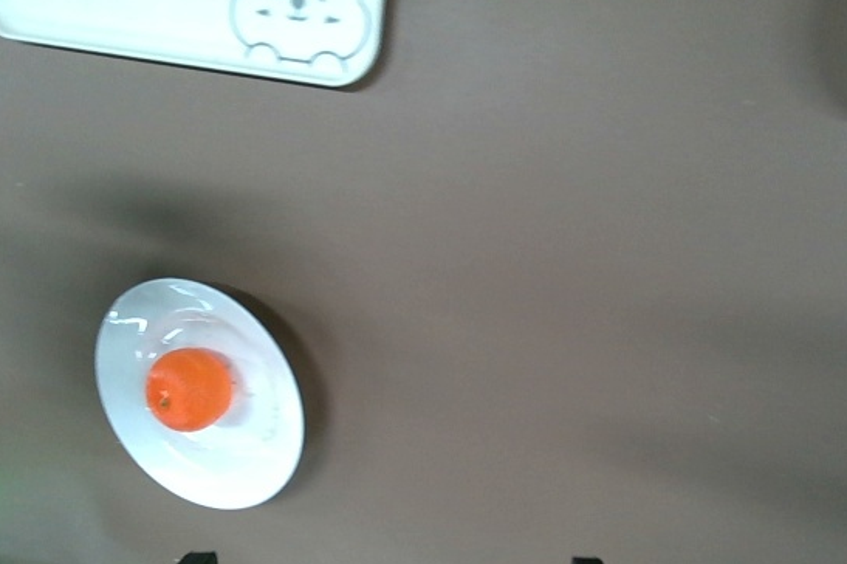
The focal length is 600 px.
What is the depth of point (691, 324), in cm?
42.0
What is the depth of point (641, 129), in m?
0.393
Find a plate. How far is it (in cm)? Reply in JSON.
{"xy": [229, 465], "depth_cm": 57.8}
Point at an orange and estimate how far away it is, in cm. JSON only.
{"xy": [189, 381], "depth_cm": 51.1}
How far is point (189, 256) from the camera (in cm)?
53.9
